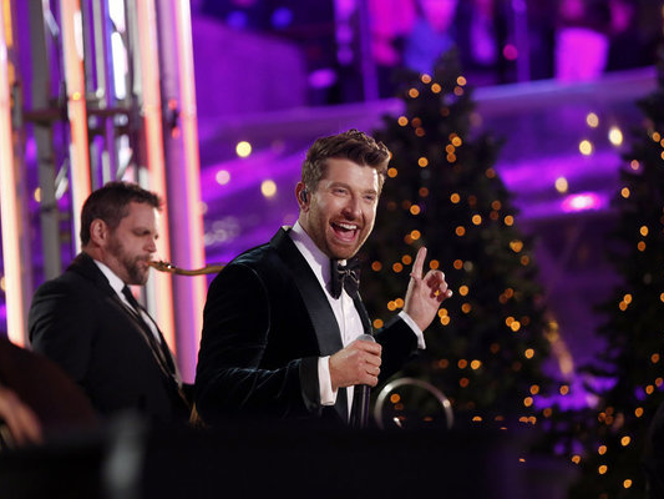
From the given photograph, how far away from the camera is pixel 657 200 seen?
12.1 m

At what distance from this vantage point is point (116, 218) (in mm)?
6771

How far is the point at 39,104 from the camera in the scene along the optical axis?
8543 mm

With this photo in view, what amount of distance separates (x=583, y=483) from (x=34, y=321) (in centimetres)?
567

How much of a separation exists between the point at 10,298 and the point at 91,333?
1973 mm

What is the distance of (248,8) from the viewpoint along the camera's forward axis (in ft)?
70.3

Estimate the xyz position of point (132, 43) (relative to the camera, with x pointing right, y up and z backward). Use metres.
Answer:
(-0.74, 0.77, -9.01)

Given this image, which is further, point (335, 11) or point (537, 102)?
point (335, 11)

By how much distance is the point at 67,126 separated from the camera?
27.9ft

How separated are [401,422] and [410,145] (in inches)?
260

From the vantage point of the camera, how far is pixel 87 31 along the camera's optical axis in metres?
8.66

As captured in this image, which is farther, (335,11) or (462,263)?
(335,11)

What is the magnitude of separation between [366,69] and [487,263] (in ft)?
26.0

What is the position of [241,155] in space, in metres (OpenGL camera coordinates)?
(-0.66, 0.68, -17.42)

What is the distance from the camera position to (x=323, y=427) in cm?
218

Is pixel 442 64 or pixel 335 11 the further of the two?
pixel 335 11

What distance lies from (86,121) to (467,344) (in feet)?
12.2

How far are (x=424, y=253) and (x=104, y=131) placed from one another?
3607 mm

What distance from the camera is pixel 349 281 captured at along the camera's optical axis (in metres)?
5.30

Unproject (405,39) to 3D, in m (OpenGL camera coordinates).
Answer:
(0.63, 1.79, -20.64)

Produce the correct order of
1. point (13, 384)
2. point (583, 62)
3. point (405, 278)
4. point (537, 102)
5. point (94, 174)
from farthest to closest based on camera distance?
point (583, 62) > point (537, 102) > point (405, 278) > point (94, 174) > point (13, 384)

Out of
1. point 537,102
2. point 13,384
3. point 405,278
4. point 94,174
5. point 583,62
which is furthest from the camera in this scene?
point 583,62

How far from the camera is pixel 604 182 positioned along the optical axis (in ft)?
52.5
